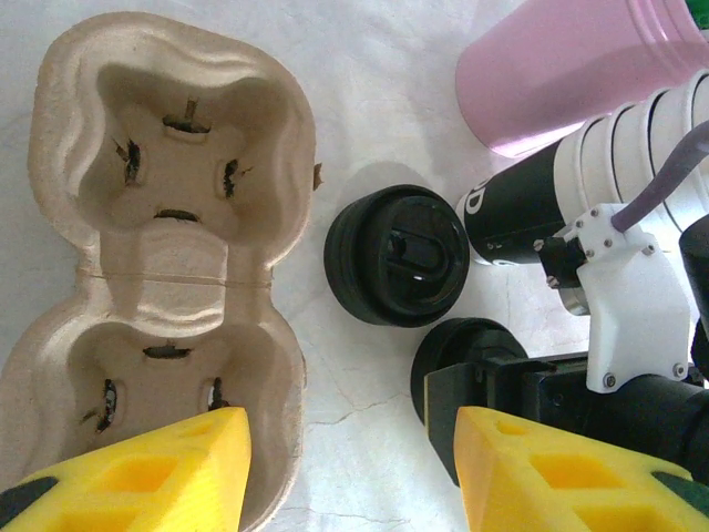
[request] the depth at the pale pink cup at pixel (562,61)? Round it.
[reply] 27 cm.
[request] How close are the fingertips to the brown pulp cup carrier at pixel (173,137), distance-wise? Round it.
[reply] 18 cm.
[request] Need to align with the pale pink cup at pixel (562,61): what's my horizontal and vertical correction? Round it.
[reply] 14 cm to the right and 7 cm up.
